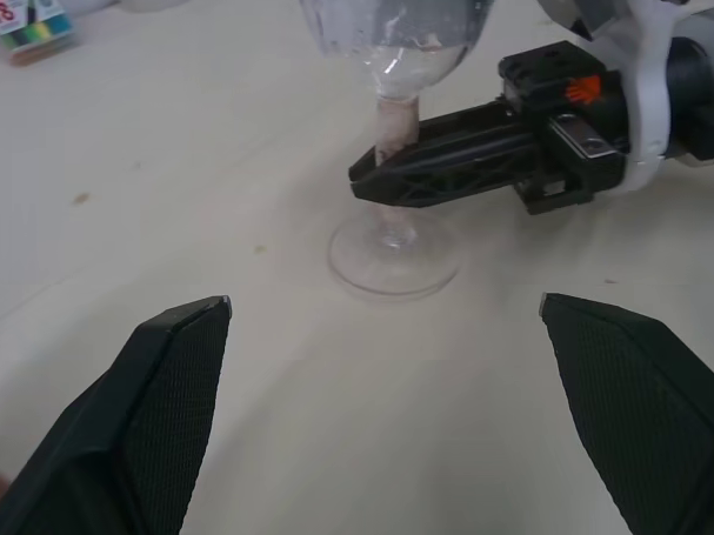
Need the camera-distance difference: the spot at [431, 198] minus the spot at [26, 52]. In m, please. around -0.271 metres
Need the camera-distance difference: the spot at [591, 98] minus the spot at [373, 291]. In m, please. around -0.057 metres
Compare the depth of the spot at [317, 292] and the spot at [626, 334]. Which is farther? the spot at [317, 292]
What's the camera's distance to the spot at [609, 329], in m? around 0.079 metres
